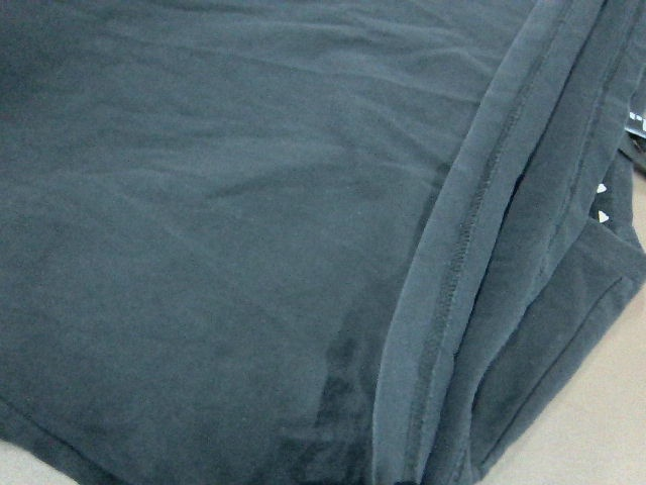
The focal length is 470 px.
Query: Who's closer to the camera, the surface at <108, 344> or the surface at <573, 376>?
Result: the surface at <108, 344>
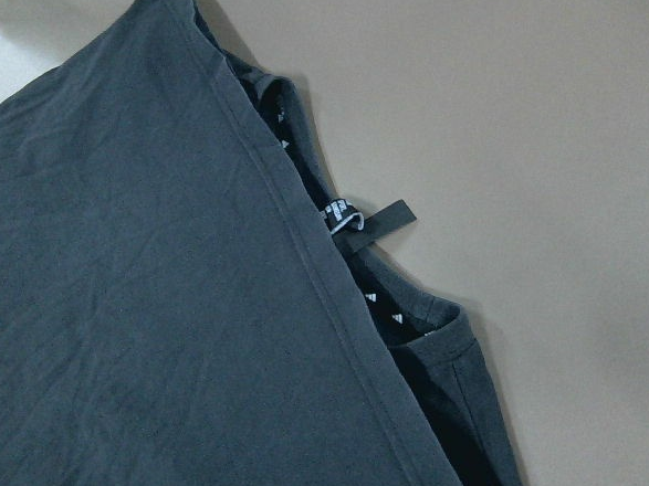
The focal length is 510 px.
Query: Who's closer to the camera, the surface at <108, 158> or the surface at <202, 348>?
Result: the surface at <202, 348>
